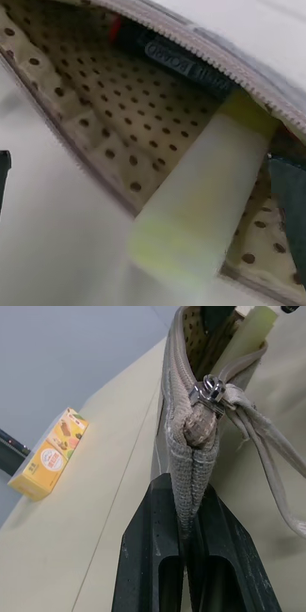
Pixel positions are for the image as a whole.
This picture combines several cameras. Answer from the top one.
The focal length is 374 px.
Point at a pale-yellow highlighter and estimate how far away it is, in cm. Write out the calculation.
Position in the image: (200, 188)
Edge pixels: (173, 169), (241, 213)
Apparent span = sqrt((241 - 173)^2 + (213 - 169)^2) = 81 px
Real span ≈ 2.3 cm
Depth = focal length * real span / apparent span = 374 * 2.3 / 81 = 10.6 cm
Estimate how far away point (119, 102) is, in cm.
14.2
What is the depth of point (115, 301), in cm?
14.6
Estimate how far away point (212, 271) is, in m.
0.096
